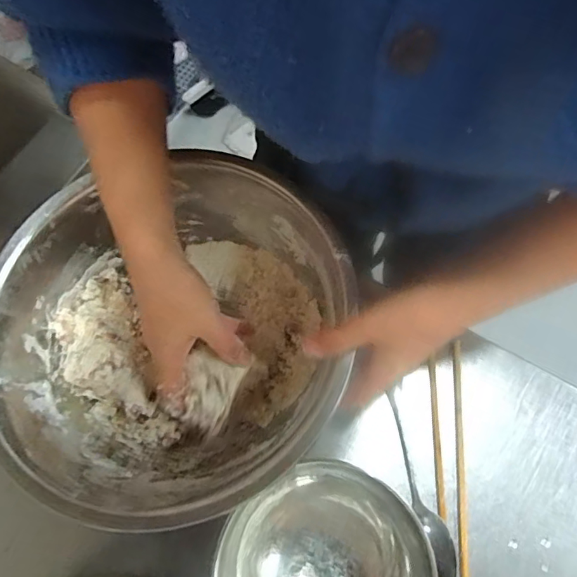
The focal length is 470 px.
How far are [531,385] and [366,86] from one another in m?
0.35

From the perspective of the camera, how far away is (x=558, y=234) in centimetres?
26.6

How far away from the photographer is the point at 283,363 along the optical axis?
42.8 cm

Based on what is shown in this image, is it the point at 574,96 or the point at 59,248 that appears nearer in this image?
the point at 574,96

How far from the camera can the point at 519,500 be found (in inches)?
15.57

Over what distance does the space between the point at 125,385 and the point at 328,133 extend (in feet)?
0.90

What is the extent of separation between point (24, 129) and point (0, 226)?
0.49 m

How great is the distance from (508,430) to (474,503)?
6.9 centimetres

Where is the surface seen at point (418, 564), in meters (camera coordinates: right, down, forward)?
(0.097, 0.199, 0.347)

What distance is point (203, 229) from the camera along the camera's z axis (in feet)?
1.54

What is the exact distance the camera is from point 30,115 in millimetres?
1536

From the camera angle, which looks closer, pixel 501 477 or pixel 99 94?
pixel 99 94

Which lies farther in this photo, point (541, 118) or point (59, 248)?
point (59, 248)

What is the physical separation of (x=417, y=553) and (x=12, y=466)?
0.28 meters

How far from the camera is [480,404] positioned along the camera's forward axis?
16.56 inches

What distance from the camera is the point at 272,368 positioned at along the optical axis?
1.419 ft

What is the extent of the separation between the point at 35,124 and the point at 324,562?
1.60m

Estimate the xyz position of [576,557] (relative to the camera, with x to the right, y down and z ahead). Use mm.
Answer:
(241, 223, 381)

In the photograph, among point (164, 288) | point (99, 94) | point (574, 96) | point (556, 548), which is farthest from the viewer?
point (556, 548)

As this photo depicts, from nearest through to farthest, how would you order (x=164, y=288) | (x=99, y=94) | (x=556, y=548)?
1. (x=99, y=94)
2. (x=164, y=288)
3. (x=556, y=548)

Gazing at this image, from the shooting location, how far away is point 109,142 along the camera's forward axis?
12.57 inches

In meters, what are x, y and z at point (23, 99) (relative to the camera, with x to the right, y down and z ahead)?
(-0.807, -0.587, 1.514)

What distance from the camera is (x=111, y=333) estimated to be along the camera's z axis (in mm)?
417
